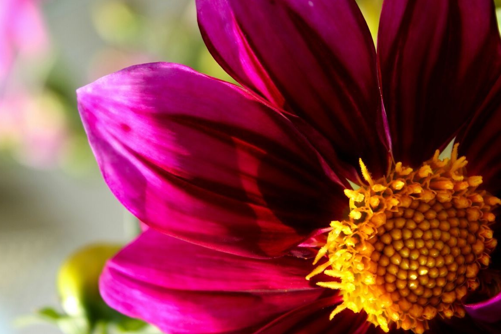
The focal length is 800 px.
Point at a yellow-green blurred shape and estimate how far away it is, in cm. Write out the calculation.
Pixel: (83, 277)
Edges: (67, 313), (99, 243)
Size in pixels = √((99 − 67)² + (313 − 243)²) = 77 px
Actual size ≈ 1.3 cm
Distance from the camera = focal length × actual size / size in pixels = 800 × 1.3 / 77 = 13.5 cm
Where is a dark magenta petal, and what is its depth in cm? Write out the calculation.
Pixel: (206, 161)
Edges: (78, 92), (328, 223)
Size in pixels = √((328 − 78)² + (223 − 92)²) = 282 px
Actual size ≈ 3.9 cm
Distance from the camera = focal length × actual size / size in pixels = 800 × 3.9 / 282 = 11.1 cm
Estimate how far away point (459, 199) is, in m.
0.12
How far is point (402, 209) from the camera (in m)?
0.12
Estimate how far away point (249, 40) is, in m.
0.11
